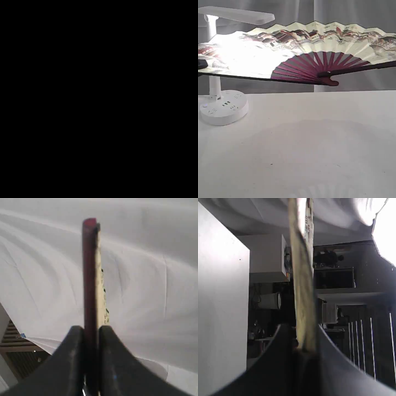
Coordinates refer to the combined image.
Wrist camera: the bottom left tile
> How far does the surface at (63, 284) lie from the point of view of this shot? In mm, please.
1391 mm
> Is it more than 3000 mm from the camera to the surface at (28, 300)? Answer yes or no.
no
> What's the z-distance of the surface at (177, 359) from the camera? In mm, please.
1869 mm
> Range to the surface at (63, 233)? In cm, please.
113.8 cm
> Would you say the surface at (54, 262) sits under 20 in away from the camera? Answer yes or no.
no
